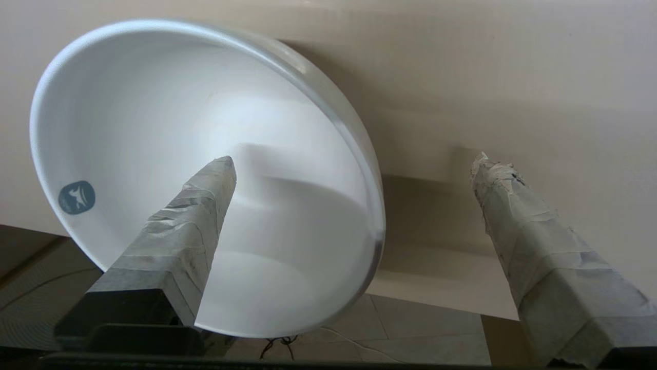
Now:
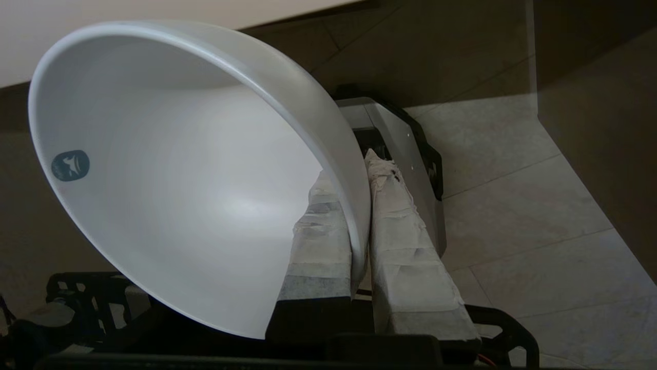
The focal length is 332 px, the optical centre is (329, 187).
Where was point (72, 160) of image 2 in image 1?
moved
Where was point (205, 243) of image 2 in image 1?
out of view
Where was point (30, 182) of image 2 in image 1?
out of view
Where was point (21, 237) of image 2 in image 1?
out of view
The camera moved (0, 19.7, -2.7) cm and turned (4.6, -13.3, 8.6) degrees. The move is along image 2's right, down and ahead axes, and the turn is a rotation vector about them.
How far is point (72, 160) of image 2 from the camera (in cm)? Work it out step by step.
In image 1: it moved, so can't triangulate
Depth ~ 15.9 cm
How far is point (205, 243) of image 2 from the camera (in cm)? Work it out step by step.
In image 1: out of view, so can't triangulate
Depth ~ 19.4 cm
